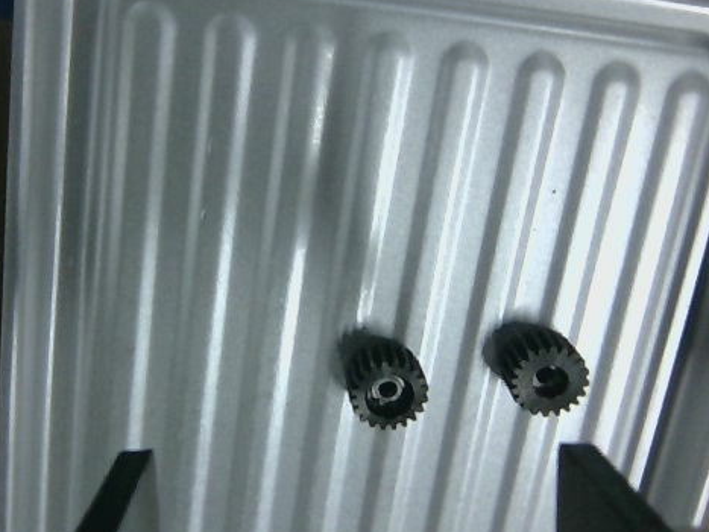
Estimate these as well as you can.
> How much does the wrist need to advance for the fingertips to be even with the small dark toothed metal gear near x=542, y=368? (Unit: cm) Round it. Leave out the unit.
4
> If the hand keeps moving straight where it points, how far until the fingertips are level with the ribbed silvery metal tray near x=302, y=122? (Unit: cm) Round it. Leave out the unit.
3
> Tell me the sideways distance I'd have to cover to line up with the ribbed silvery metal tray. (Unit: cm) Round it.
left: 1
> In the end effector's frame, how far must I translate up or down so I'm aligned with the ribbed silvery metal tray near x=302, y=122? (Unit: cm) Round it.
up: 8
